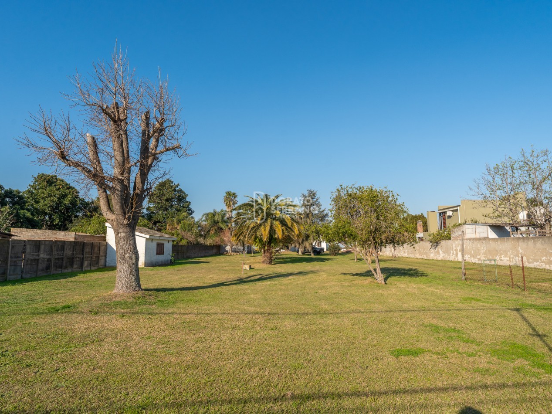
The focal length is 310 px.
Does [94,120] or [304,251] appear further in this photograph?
[304,251]

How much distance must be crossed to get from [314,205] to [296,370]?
6081 centimetres

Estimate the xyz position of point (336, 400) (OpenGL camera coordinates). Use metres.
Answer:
(0.73, -2.34, -3.75)

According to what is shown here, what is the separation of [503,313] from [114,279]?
16.0 metres

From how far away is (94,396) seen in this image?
12.5 ft

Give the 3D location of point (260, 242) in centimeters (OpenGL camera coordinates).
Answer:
(-130, -308, -2731)

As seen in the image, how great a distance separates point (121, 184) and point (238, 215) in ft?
61.7

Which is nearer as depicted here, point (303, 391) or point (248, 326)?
point (303, 391)

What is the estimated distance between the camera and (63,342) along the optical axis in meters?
5.78

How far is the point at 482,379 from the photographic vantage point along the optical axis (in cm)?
431

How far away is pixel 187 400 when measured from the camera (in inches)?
147

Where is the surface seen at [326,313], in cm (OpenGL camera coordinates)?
(136, -286, -830)

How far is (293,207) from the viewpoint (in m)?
29.9

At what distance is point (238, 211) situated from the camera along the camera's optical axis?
29.1 metres

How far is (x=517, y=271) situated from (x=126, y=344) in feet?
71.1

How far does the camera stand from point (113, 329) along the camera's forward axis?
6.68m

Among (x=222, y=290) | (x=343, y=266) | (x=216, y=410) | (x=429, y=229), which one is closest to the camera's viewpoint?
(x=216, y=410)

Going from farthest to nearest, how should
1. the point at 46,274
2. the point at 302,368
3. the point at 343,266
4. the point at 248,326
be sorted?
the point at 343,266, the point at 46,274, the point at 248,326, the point at 302,368

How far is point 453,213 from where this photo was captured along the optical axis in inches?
1510

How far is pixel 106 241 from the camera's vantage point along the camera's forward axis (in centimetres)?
2486

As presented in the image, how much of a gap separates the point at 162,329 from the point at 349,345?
3.92 m

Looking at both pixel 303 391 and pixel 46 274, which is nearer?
pixel 303 391

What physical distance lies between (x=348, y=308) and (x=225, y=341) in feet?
14.0
